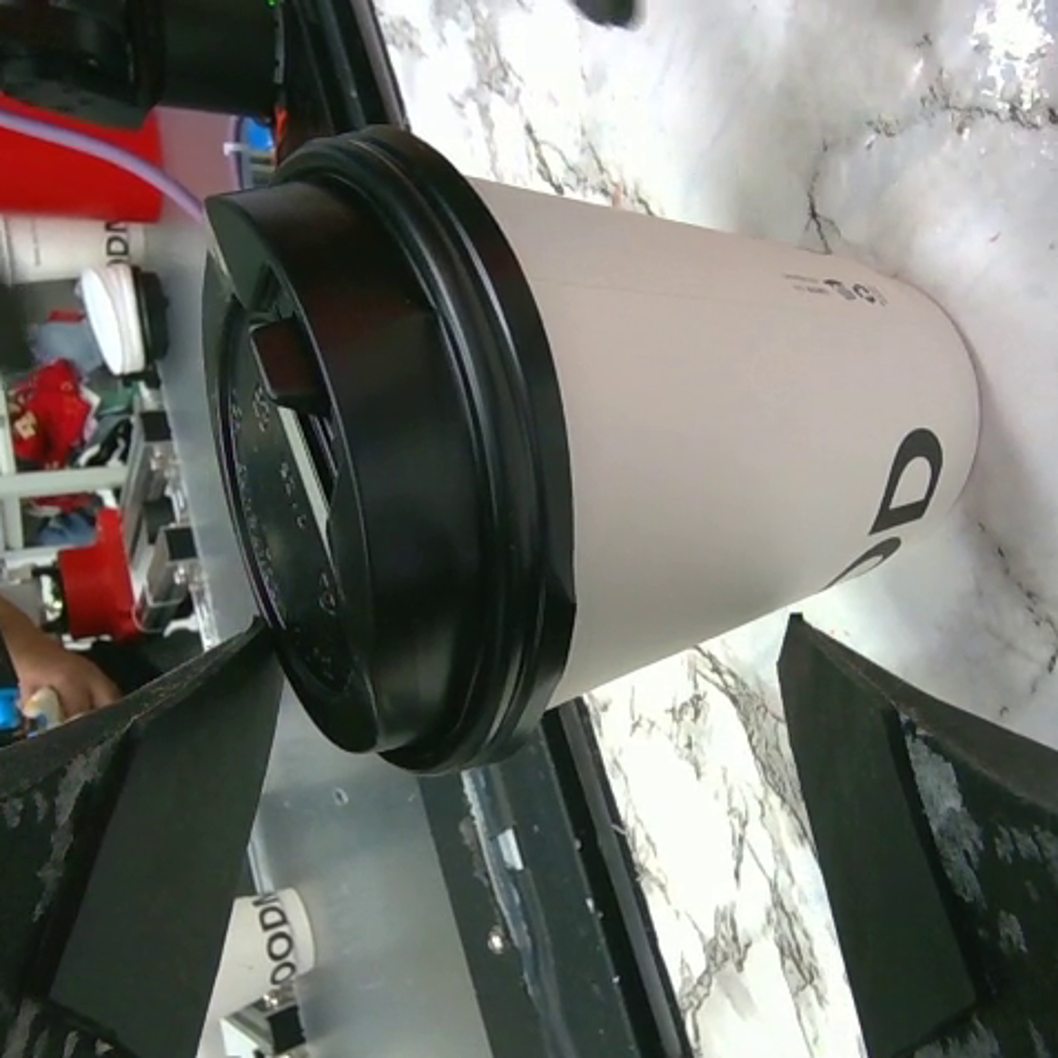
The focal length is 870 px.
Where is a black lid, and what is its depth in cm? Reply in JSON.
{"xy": [407, 548], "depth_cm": 9.5}
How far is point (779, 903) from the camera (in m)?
0.23
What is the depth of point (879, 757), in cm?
10.4
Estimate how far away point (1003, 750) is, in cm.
9.0
